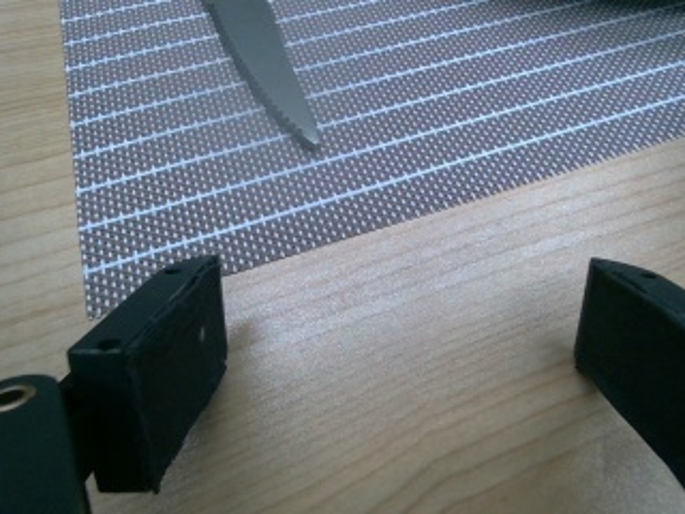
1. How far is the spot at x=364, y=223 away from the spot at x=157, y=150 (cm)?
6.2 cm
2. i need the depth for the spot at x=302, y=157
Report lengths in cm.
12.8 cm
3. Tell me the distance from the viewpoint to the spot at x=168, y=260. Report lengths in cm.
11.3 cm
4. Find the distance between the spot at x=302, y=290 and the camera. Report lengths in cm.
10.9 cm
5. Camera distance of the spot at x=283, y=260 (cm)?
11.3 cm
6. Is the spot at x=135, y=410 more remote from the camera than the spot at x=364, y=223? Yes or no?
No
